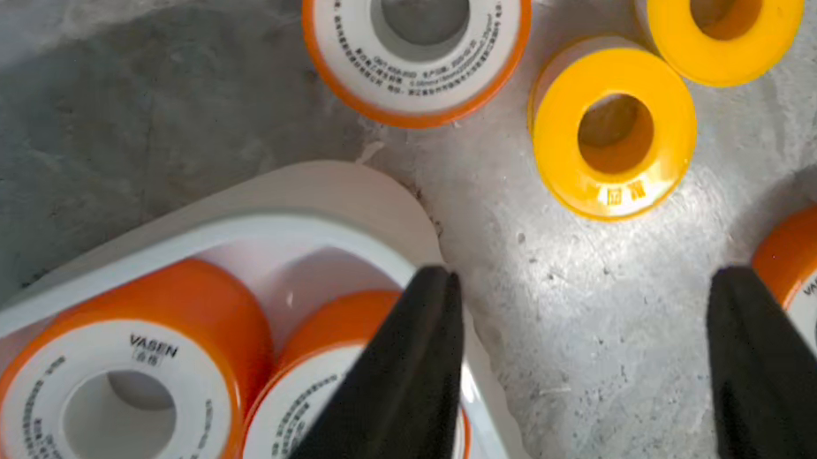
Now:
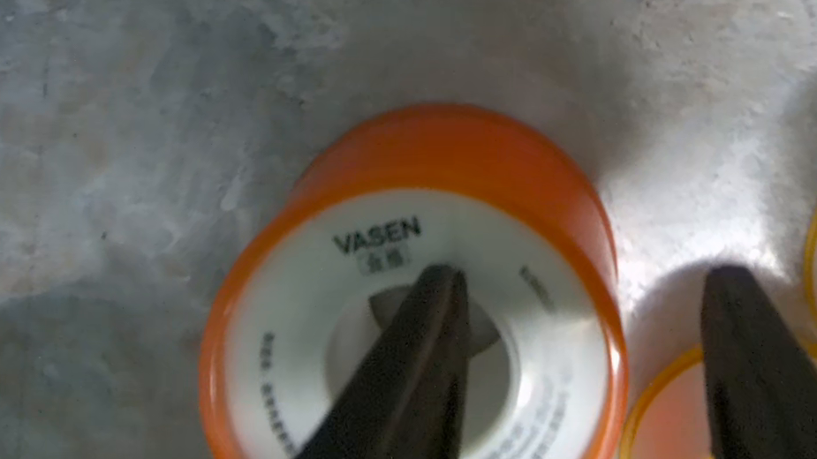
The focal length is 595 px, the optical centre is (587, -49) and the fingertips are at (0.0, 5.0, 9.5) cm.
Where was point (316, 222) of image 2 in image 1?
out of view
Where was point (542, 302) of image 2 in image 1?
out of view
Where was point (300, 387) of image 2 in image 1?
[356, 18]
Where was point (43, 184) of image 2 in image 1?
out of view
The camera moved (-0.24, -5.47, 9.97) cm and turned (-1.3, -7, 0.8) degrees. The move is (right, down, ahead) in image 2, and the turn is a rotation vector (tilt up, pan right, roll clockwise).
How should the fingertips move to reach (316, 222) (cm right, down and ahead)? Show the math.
Match in image 1: out of view, so can't triangulate
Depth: about 9.0 cm
Right of the camera: about -4.1 cm
Down from the camera: about 3.9 cm
From the fingertips = (right, down, depth) - fingertips = (-4.1, 3.9, 9.0) - (0.0, 5.0, 9.5) = (-4.1, -1.1, -0.5) cm
Between the fingers? maybe
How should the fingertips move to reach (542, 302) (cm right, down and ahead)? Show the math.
Match in image 1: out of view, so can't triangulate
Depth: about 9.3 cm
Right of the camera: about -0.7 cm
Down from the camera: about 5.1 cm
From the fingertips = (right, down, depth) - fingertips = (-0.7, 5.1, 9.3) - (0.0, 5.0, 9.5) = (-0.7, 0.1, -0.2) cm
Between the fingers? yes
